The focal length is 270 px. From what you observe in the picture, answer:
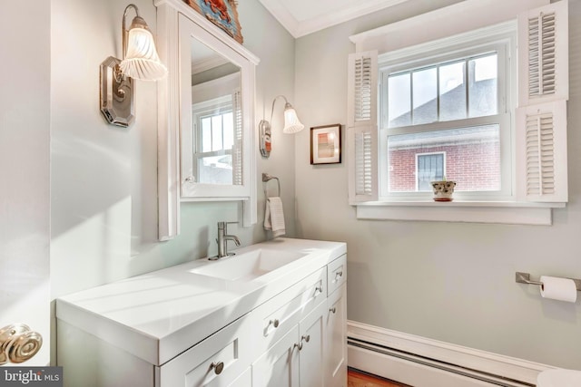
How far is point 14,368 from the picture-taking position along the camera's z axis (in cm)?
52

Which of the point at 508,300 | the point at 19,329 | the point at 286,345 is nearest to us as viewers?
the point at 19,329

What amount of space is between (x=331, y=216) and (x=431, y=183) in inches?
27.3

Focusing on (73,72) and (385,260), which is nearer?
(73,72)

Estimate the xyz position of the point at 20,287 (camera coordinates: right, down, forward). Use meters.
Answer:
(-0.51, 0.18, 0.52)

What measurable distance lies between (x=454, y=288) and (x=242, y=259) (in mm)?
1272

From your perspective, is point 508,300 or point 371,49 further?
point 371,49

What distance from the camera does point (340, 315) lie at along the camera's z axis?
1652mm

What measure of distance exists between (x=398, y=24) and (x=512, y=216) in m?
1.35

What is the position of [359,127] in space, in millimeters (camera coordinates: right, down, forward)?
(467, -445, 1840)

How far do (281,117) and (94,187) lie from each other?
1.34m

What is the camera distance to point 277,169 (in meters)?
1.96

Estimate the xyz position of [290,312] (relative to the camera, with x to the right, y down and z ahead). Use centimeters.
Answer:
(0, 49, 112)

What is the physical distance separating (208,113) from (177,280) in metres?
0.80

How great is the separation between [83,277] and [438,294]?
5.93 feet

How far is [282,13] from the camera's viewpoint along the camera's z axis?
1949mm

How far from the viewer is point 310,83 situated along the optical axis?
2113 mm

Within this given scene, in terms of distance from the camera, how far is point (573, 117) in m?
1.37

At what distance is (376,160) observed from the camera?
181 centimetres

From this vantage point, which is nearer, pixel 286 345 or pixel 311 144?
pixel 286 345

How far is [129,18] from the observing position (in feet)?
3.43

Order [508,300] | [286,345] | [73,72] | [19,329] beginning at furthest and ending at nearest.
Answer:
[508,300]
[286,345]
[73,72]
[19,329]

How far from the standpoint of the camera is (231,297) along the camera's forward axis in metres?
0.84
